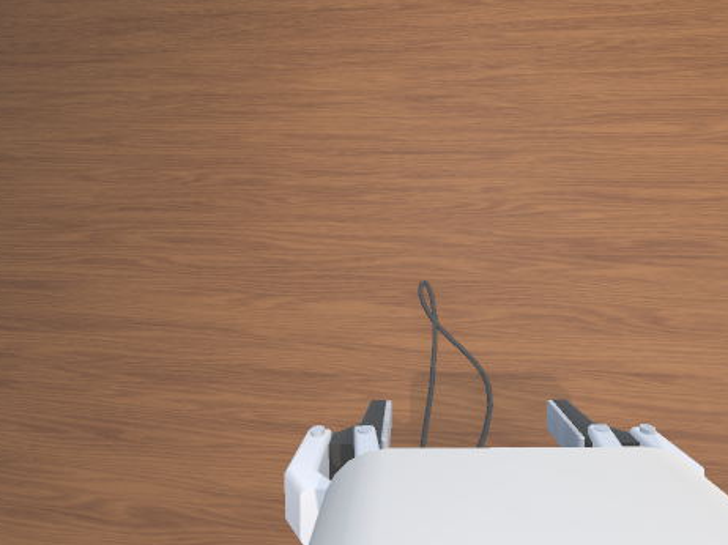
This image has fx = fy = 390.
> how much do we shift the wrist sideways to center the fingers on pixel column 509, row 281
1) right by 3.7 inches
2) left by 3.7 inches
1)
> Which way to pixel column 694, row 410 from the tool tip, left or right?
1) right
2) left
1)
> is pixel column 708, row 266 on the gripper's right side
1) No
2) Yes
2)
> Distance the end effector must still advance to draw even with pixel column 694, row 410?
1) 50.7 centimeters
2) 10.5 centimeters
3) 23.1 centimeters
3)
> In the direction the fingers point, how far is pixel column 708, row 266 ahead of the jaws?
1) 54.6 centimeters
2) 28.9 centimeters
2)
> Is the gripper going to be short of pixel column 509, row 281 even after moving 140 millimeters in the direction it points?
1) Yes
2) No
1)
